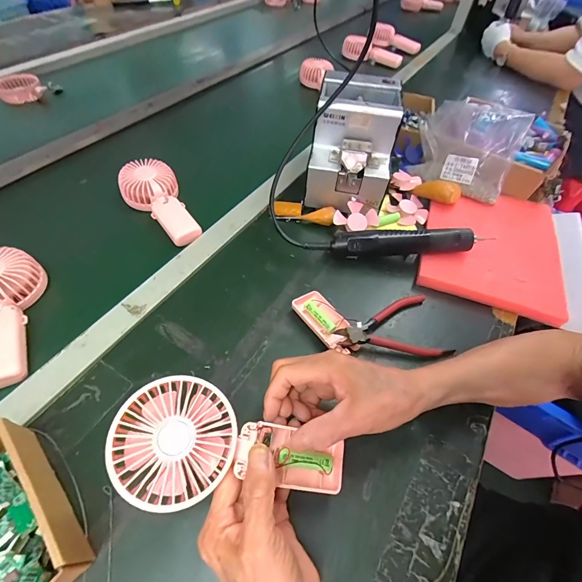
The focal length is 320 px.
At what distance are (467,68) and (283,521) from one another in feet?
3.631

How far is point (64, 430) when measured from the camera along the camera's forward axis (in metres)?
0.321

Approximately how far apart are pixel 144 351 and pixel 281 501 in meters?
0.219

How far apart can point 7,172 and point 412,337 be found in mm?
713

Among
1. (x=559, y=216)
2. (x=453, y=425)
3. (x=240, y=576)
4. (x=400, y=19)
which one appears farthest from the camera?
(x=400, y=19)

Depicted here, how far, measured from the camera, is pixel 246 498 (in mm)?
229

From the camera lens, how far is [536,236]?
1.599ft

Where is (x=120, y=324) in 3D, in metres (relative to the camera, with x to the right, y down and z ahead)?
(-0.208, 0.041, 0.394)

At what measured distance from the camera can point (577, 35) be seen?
3.041 feet

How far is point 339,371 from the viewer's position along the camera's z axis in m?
0.267

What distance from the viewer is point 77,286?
0.684 metres

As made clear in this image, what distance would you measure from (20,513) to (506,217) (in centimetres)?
66.9

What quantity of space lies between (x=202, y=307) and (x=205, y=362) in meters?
0.081

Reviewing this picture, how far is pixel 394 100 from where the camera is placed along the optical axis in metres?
0.504

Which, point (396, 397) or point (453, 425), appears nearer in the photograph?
point (396, 397)

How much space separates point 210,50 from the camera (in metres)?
1.578

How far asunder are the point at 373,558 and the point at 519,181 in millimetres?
557

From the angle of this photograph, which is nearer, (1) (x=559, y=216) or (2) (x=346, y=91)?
(2) (x=346, y=91)

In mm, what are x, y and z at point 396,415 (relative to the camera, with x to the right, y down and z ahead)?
(83, 99, 257)

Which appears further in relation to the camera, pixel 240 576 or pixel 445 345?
pixel 445 345

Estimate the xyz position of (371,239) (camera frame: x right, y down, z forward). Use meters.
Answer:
(0.114, -0.073, 0.457)

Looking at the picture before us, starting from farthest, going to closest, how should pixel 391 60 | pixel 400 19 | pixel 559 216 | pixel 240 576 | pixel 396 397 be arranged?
pixel 400 19, pixel 391 60, pixel 559 216, pixel 396 397, pixel 240 576

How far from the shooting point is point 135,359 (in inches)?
14.59
